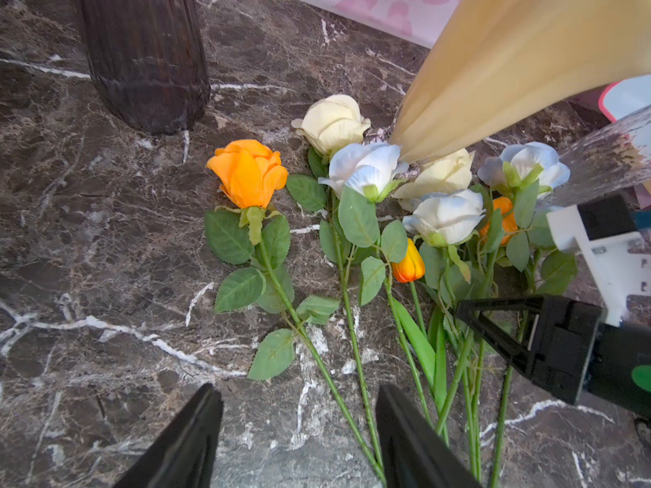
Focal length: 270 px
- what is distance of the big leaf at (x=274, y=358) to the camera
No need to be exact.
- 257 mm
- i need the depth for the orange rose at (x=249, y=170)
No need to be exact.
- 243 mm
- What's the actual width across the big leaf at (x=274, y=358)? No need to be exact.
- 34 mm
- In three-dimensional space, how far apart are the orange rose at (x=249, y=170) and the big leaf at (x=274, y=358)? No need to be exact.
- 164 mm
